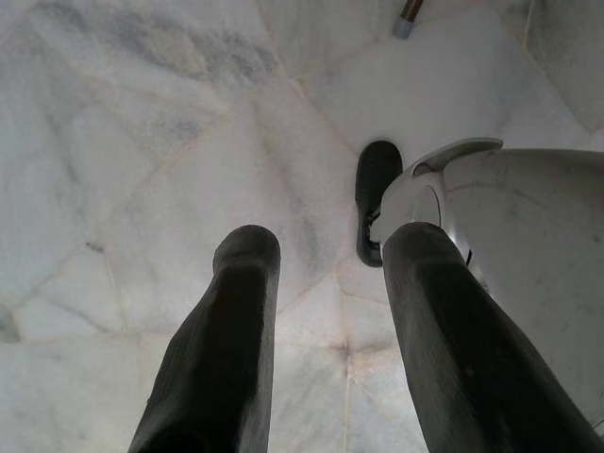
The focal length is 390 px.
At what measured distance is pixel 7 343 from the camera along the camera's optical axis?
0.668m

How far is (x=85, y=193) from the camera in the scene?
2.035 ft

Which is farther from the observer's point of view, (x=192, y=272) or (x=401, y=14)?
(x=192, y=272)

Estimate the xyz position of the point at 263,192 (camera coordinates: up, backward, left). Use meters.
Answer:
(0.052, -0.604, 0.065)

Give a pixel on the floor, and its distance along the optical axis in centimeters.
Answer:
[142,141], 60.1 centimeters

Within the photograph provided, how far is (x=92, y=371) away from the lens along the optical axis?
0.667 m

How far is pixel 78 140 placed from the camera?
1.991 feet

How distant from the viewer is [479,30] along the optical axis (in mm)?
565

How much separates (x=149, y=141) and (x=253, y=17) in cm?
24.8

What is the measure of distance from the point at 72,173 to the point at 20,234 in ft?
0.470

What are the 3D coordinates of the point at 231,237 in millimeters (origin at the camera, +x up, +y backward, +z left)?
(-3, -94, 18)

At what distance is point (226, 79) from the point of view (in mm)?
581

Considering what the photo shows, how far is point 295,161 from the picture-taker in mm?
595

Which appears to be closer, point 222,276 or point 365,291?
point 222,276

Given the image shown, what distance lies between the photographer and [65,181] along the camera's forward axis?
61.9 centimetres

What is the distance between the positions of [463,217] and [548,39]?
533 millimetres

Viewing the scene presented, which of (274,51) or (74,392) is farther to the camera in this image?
(74,392)

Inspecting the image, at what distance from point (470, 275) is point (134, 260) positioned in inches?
25.22
